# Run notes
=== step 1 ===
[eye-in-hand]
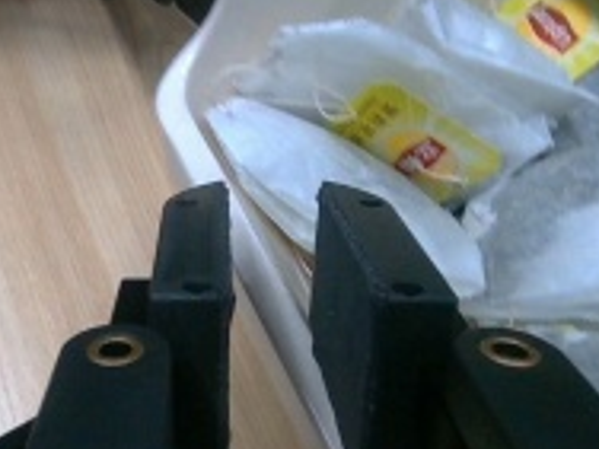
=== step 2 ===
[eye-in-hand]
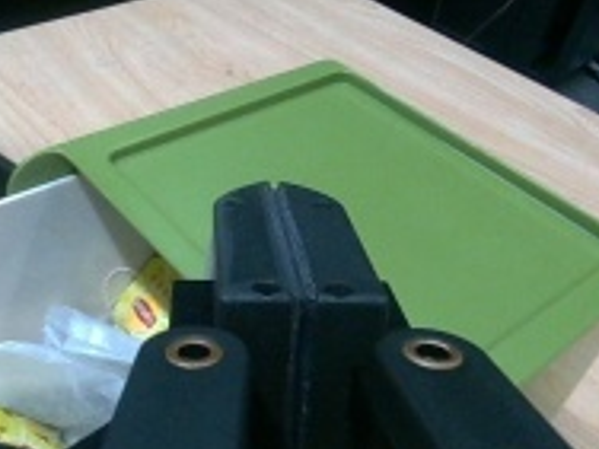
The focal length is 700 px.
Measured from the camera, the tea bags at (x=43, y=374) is 22 cm away.
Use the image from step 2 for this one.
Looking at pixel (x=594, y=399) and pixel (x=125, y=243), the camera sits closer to pixel (x=125, y=243).
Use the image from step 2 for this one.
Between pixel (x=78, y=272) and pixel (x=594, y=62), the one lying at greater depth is pixel (x=594, y=62).
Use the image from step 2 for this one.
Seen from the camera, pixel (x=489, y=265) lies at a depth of 20 cm.
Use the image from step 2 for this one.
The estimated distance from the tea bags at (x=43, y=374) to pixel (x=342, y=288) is 17 cm.
